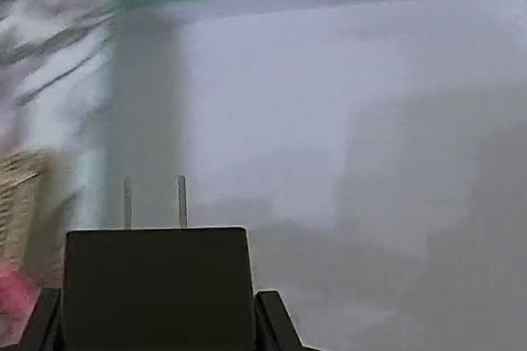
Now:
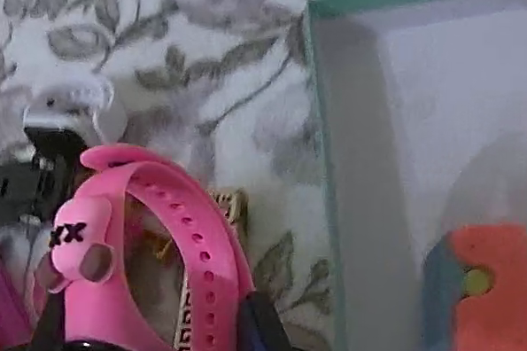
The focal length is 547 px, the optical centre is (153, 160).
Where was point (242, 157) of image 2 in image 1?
[50, 125]
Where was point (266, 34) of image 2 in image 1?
[89, 21]
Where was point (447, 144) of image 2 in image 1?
[228, 121]
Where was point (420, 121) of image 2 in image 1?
[206, 100]
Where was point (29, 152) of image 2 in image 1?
out of view
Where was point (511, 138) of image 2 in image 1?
[290, 118]
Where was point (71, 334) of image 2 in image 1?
on the gripper
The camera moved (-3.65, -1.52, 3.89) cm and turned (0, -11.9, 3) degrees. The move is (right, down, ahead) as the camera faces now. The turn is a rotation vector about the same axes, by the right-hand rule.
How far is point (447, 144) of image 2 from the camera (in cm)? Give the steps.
Same point in image 1: (228, 121)
Lens distortion: too large to triangulate
Depth ≈ 20.4 cm
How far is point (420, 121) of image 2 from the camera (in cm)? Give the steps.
Same point in image 1: (206, 100)
Lens distortion: too large to triangulate
Depth ≈ 21.5 cm
